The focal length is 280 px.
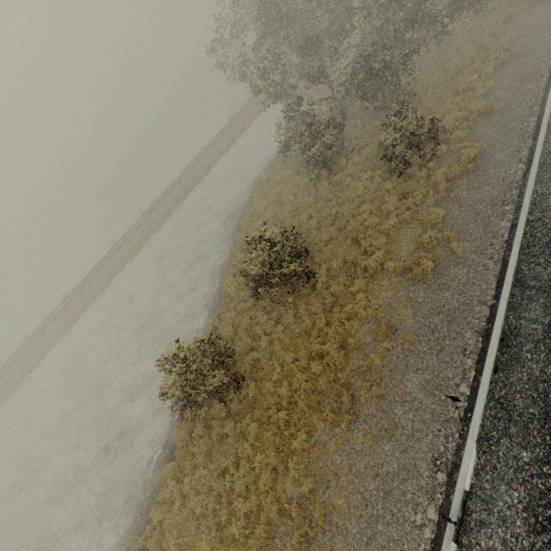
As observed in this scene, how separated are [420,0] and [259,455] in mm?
21912

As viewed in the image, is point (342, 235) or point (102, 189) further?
point (102, 189)

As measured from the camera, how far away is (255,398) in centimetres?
1052

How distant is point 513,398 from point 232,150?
107 ft

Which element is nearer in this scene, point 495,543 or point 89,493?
point 495,543

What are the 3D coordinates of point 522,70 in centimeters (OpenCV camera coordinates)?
(1225, -1020, 1368)

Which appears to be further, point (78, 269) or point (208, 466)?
point (78, 269)

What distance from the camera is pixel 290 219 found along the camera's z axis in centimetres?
1616

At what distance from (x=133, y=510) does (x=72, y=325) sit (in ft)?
63.8

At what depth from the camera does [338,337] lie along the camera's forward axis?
32.7 ft

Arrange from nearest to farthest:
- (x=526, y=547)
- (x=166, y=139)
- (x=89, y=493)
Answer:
1. (x=526, y=547)
2. (x=89, y=493)
3. (x=166, y=139)

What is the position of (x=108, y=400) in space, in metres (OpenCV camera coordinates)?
(-9.42, 7.08, 15.58)

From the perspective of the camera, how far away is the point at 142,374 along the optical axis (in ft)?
50.6

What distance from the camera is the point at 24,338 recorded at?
30.0 metres

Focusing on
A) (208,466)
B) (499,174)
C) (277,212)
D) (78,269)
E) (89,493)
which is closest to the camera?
(208,466)

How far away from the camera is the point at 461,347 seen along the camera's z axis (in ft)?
25.7

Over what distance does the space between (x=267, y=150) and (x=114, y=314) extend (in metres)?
19.7

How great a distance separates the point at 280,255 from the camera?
12.0 metres

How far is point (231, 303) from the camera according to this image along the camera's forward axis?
14172 mm

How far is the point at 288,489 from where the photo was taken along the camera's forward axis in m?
8.02

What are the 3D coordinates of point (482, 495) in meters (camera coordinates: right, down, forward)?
(4.39, 4.66, 5.84)
